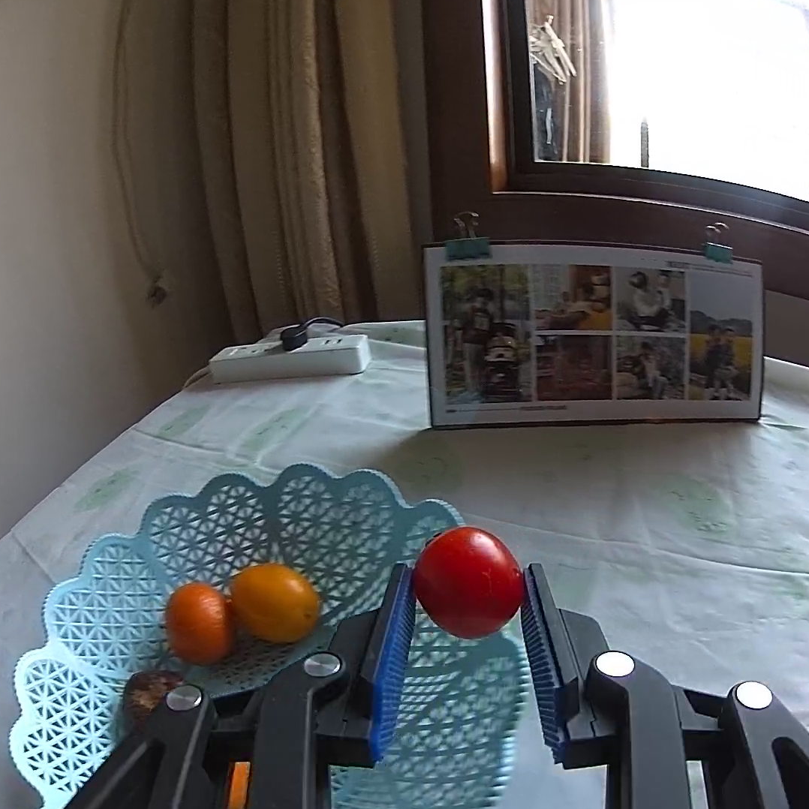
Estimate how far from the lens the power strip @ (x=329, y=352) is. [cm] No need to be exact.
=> 45 centimetres
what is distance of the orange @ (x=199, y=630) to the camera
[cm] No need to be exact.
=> 17 centimetres
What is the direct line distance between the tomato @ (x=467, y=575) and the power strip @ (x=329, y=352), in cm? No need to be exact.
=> 40 centimetres
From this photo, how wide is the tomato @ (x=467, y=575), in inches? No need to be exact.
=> 1 inch
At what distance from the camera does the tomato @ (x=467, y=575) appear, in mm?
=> 108 millimetres
